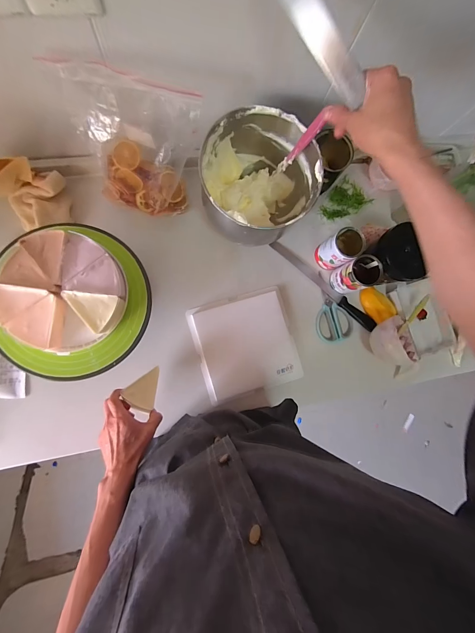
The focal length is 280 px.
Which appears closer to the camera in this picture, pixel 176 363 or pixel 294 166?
pixel 294 166

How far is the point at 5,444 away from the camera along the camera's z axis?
59.1 cm

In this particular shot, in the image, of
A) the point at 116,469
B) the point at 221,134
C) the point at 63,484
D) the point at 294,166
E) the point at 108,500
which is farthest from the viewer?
the point at 63,484

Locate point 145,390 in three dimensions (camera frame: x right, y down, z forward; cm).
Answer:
(-18.7, 15.2, 56.6)

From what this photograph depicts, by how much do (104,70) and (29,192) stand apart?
0.338 m

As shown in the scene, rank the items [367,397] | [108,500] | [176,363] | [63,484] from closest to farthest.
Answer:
[108,500] < [176,363] < [367,397] < [63,484]

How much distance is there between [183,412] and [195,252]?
0.391m

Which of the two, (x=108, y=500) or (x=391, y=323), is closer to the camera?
(x=108, y=500)

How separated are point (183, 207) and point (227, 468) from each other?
58.0cm

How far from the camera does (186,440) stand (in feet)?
1.541

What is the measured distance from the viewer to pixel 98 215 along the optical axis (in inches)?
25.86

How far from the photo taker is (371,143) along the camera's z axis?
325mm

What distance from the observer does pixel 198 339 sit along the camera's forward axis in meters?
0.659

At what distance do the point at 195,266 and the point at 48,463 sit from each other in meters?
1.309

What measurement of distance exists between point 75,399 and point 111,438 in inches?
7.43

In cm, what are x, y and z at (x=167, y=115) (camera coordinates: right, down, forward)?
(-11.5, -33.0, 45.4)

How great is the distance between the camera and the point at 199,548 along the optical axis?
0.714 feet

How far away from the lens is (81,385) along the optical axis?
24.55 inches

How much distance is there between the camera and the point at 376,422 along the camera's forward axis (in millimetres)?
799

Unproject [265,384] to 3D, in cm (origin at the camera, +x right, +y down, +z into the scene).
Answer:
(6.9, 16.8, 68.6)

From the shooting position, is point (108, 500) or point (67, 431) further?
point (67, 431)

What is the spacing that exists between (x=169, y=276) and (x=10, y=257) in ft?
1.041

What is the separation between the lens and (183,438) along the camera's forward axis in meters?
0.475
